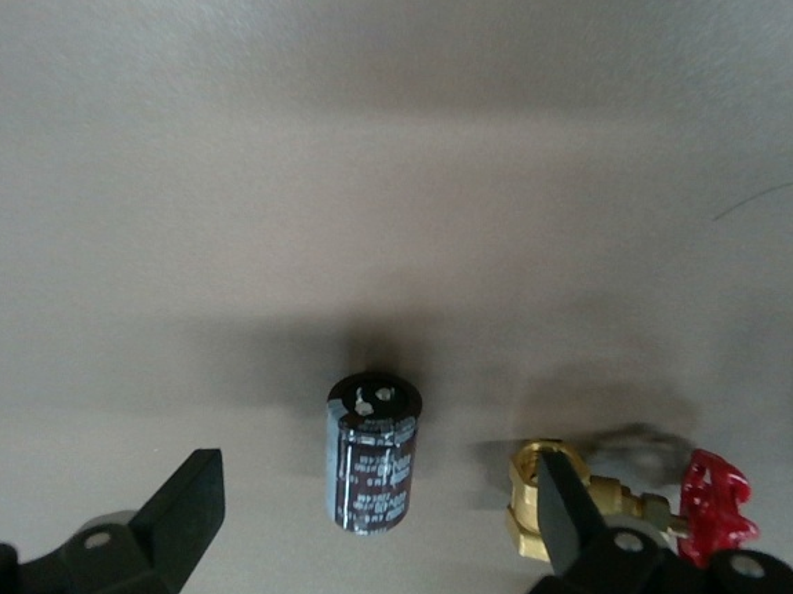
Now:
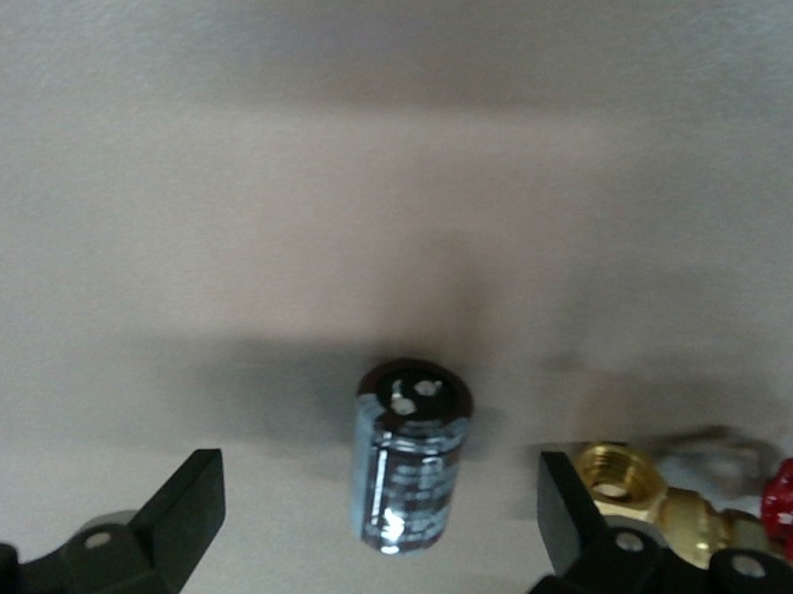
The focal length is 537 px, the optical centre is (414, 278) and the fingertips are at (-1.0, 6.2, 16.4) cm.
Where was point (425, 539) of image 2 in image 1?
[387, 520]
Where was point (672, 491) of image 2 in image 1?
[595, 478]
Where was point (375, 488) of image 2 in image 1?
[343, 477]
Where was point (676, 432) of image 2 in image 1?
[602, 429]
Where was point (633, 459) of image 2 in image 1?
[564, 453]
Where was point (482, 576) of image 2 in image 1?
[440, 556]
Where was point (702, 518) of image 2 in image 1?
[618, 500]
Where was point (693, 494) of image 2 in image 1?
[613, 481]
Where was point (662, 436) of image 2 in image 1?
[591, 433]
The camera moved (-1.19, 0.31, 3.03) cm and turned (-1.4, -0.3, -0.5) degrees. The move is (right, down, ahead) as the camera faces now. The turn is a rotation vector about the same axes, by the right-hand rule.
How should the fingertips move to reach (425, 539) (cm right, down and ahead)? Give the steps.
Match in image 1: (387, 520)
Lens distortion: small
Corrected for the turn = (387, 520) rotated by (1.4, 0.3, 0.5) degrees = (388, 504)
Disparity in x = 388 - 425 = -37 px
Pixels from centre = 388 - 414 = -26 px
Depth = (focal length · move right - pixels from centre · move ahead) / disparity = (537 · (-1.19) - (-26) · 3.03) / (-37) = (-639.03 - (-78.78)) / (-37) = -560.25 / (-37) = 15.1 cm
Right of the camera = (x - centre x) · depth / focal length = (425 - 414) · 15.1 / 537 = 0.3 cm
Down from the camera = (y - centre y) · depth / focal length = (539 - 278) · 15.1 / 537 = 7.3 cm
From the fingertips = (right, down, depth) - fingertips = (0.3, 7.3, 15.1) - (-1.0, 6.2, 16.4) = (1.3, 1.1, -1.3) cm
If I closed now, would that point be between the fingertips? maybe
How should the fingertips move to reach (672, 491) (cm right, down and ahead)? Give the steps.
Match in image 1: (595, 478)
Lens distortion: small
Corrected for the turn = (595, 478) rotated by (1.4, 0.3, 0.5) degrees = (595, 465)
Disparity in x = 595 - 672 = -77 px
Pixels from centre = 595 - 414 = 181 px
Depth = (focal length · move right - pixels from centre · move ahead) / disparity = (537 · (-1.19) - 181 · 3.03) / (-77) = (-639.03 - 548.43) / (-77) = -1187.46 / (-77) = 15.4 cm
Right of the camera = (x - centre x) · depth / focal length = (672 - 414) · 15.4 / 537 = 7.4 cm
Down from the camera = (y - centre y) · depth / focal length = (491 - 278) · 15.4 / 537 = 6.1 cm
From the fingertips = (right, down, depth) - fingertips = (7.4, 6.1, 15.4) - (-1.0, 6.2, 16.4) = (8.4, -0.1, -1.0) cm
If I closed now, would that point be between the fingertips? no
